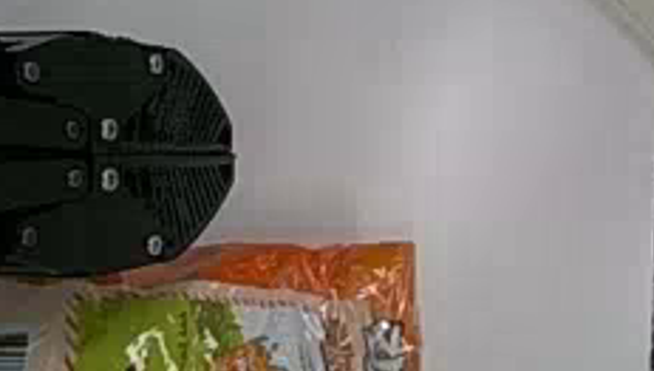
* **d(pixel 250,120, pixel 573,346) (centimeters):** 24.2
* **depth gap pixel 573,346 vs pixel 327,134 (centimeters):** 6.7
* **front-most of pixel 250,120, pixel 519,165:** pixel 250,120
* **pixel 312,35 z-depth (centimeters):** 30.6
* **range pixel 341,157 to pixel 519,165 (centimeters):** 13.0
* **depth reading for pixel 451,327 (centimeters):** 32.2
